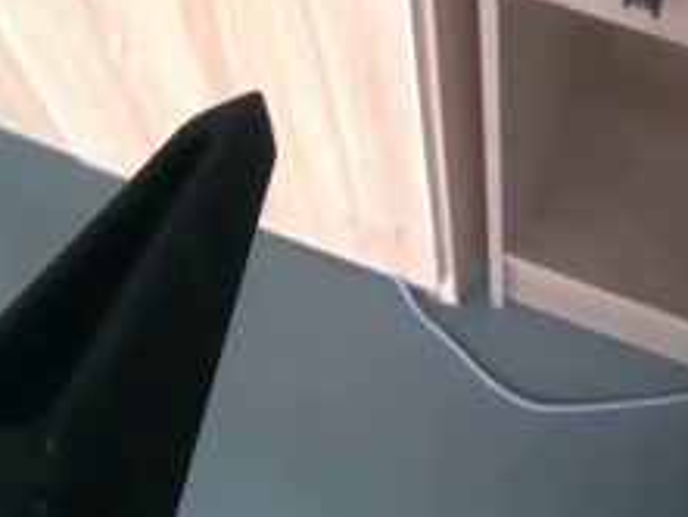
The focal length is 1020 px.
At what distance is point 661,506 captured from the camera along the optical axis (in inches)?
42.92

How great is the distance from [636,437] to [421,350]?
0.267 metres

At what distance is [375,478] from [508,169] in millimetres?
392

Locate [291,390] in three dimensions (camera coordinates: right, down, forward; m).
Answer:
(-0.054, 0.148, 1.228)

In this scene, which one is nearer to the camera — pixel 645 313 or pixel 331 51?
pixel 331 51

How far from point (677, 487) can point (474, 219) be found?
367 millimetres

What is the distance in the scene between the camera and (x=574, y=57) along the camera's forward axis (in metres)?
1.062

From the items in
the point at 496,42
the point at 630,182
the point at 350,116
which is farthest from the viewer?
the point at 630,182

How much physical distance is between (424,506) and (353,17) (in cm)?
57.2

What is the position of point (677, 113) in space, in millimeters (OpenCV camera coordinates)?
(389, -168, 1160)

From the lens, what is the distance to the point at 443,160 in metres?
0.926

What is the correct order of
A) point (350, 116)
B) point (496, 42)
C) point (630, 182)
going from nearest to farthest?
point (496, 42)
point (350, 116)
point (630, 182)

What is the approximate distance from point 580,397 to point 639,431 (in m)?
0.077

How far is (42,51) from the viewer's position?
1139mm

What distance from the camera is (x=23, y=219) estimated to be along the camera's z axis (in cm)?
140.4

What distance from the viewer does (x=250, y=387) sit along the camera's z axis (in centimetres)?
123.9

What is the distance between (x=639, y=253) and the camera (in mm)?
1087

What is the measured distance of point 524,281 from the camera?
45.15 inches

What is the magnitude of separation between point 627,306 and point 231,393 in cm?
45.8

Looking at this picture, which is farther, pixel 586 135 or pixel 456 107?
pixel 586 135

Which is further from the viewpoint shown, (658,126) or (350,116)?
(658,126)

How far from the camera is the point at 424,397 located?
119.7 centimetres

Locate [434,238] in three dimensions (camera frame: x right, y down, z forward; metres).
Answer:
(0.093, -0.020, 1.051)
